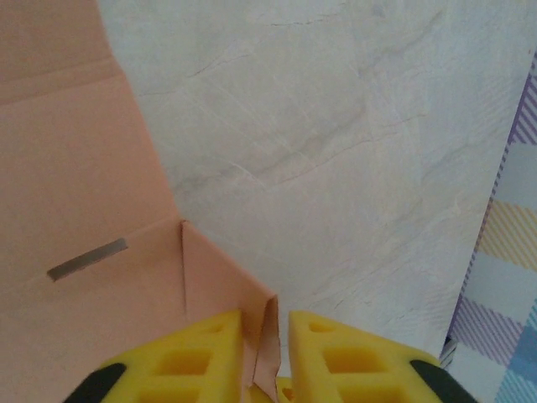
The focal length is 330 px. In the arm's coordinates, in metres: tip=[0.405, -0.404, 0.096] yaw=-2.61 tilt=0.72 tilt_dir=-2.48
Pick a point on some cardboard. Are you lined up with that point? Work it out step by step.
Cardboard: pixel (85, 189)
Where the gripper would land if lowered straight down: (232, 300)
Offset right in the image ≈ -0.024 m
Offset up in the image ≈ 0.030 m
Image right, in the arm's axes = (cos(yaw), sin(yaw)) = (cos(-2.61), sin(-2.61)) = (-0.862, -0.507)
Image up, in the arm's axes = (-sin(yaw), cos(yaw)) = (0.507, -0.862)
Move = offset right * image right + offset up * image up = -0.024 * (-0.862, -0.507) + 0.030 * (0.507, -0.862) = (0.036, -0.014) m
Target = tip + move = (0.405, -0.404) + (0.036, -0.014) = (0.441, -0.418) m
Length of the move = sqrt(0.036^2 + (-0.014)^2) = 0.039 m
Lined up (within 0.02 m)? 0.039 >= 0.02, so no
